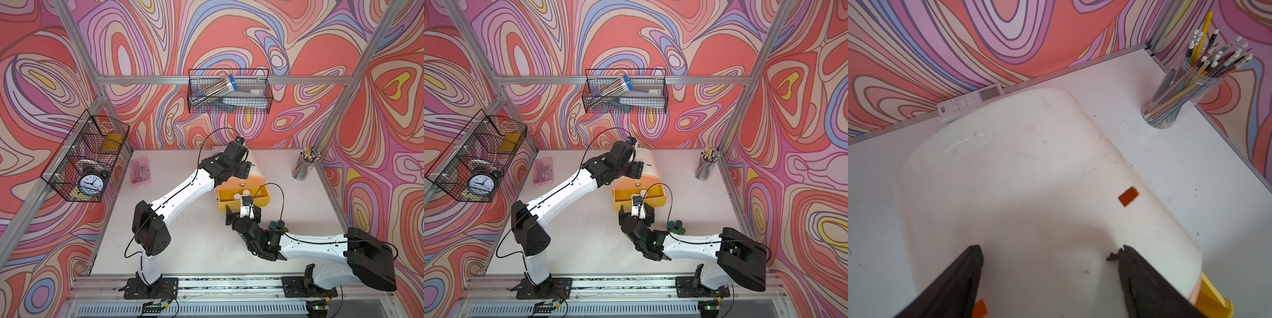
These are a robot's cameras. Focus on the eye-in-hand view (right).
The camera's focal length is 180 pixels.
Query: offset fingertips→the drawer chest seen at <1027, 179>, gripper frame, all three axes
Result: left by 1.5 centimetres, then up by 1.9 centimetres, then forward by 4.1 centimetres
